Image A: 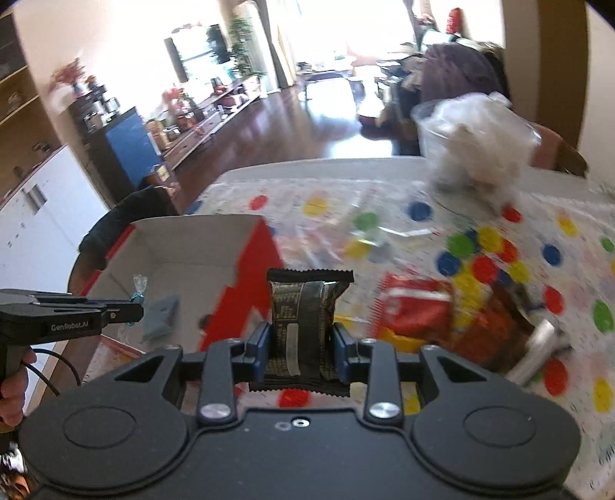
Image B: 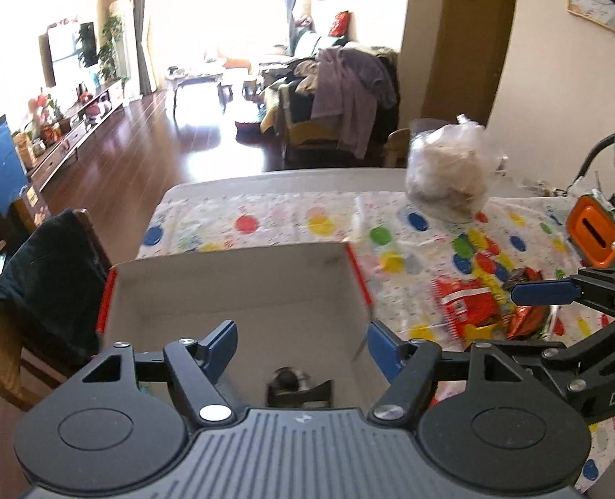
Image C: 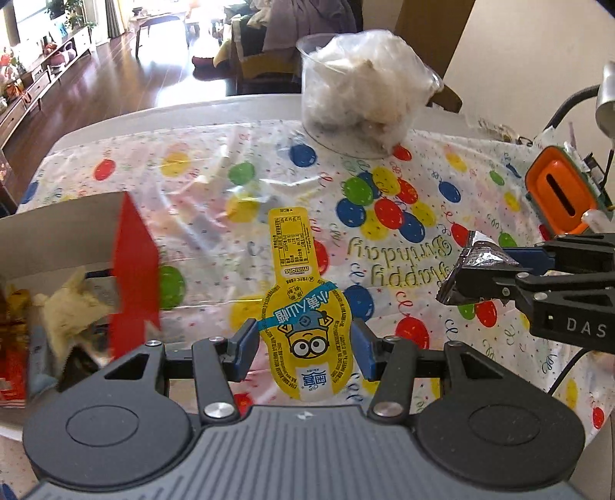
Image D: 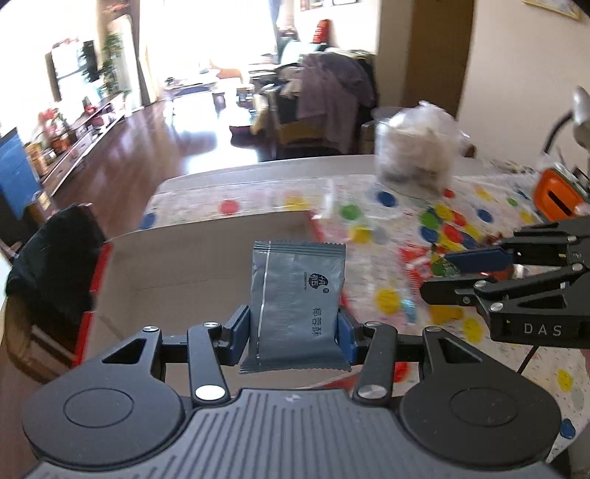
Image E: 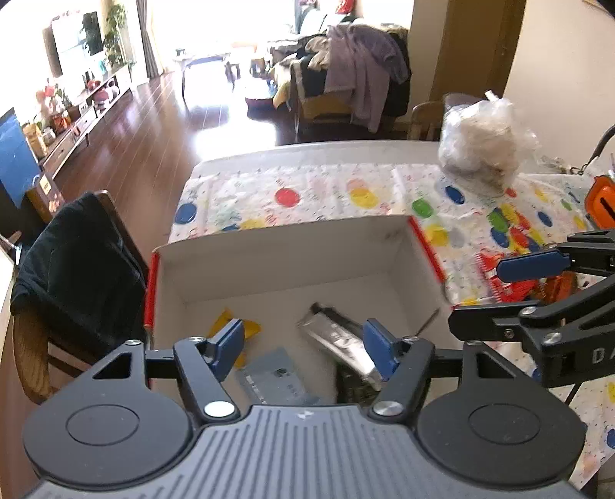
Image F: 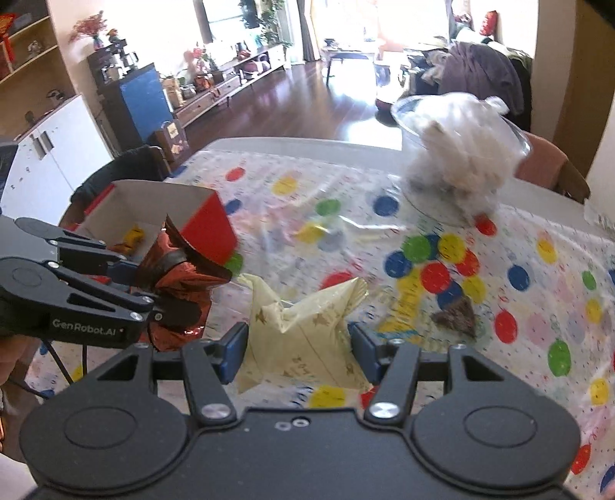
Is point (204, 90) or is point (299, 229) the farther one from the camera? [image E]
point (204, 90)
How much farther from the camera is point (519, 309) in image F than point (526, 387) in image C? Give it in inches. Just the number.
10.0
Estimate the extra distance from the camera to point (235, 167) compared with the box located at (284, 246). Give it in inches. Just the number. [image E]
8.9
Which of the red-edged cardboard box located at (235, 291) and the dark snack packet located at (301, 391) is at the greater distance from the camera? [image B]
red-edged cardboard box
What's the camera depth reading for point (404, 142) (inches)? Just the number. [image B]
33.8
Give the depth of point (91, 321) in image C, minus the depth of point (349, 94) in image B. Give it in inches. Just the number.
-58.7
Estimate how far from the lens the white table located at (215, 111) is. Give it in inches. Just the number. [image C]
18.2
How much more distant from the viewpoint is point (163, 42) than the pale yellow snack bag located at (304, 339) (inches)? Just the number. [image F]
73.2
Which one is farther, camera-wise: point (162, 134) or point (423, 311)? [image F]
point (162, 134)
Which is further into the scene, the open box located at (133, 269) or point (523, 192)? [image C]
point (523, 192)
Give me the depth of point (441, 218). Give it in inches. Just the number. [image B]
22.1
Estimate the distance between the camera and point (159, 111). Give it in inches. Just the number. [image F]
77.9
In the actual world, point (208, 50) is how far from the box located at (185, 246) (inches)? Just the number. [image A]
154.4
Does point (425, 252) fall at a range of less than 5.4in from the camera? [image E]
No
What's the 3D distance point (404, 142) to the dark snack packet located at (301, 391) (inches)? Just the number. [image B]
32.0
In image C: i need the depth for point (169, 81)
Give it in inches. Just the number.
75.8
